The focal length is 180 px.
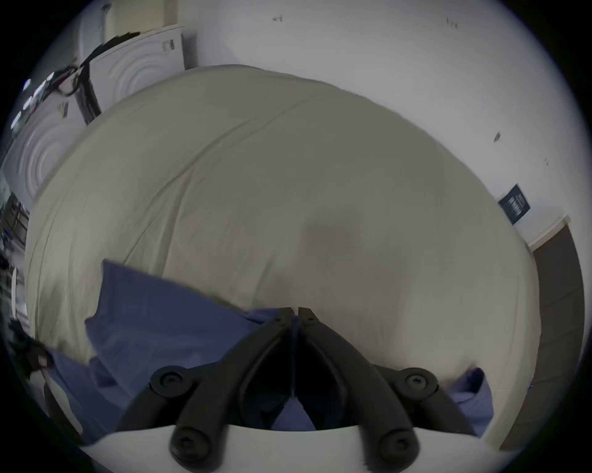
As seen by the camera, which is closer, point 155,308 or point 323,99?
point 155,308

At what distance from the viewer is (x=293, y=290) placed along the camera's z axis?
0.437 ft

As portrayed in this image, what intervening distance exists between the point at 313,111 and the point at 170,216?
0.310 metres

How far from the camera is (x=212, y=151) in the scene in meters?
0.194

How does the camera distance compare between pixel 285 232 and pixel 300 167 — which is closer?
pixel 285 232

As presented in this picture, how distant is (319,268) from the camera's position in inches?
5.69

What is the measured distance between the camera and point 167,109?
10.31 inches

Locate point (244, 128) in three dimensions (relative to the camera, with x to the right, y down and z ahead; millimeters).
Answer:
(-79, -165, 226)

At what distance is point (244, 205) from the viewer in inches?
6.33

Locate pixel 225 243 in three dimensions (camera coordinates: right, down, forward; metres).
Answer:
(-0.060, 0.006, 0.142)

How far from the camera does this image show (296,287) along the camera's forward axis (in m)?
0.135

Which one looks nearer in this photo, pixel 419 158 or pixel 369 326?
pixel 369 326

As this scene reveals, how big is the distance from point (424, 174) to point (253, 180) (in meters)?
0.292

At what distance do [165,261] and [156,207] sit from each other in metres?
0.067

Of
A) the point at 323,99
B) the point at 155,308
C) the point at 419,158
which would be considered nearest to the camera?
the point at 155,308

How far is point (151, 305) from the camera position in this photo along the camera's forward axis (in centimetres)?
10.6

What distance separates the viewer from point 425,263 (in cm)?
16.3

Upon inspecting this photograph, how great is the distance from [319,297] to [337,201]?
100 millimetres

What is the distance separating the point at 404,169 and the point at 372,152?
0.061 m

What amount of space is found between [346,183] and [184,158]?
20.9 centimetres

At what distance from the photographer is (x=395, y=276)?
0.151 meters

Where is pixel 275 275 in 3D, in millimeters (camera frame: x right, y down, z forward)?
(-16, 31, 137)

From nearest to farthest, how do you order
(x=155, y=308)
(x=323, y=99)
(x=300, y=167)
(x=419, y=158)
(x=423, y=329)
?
(x=155, y=308)
(x=423, y=329)
(x=300, y=167)
(x=419, y=158)
(x=323, y=99)
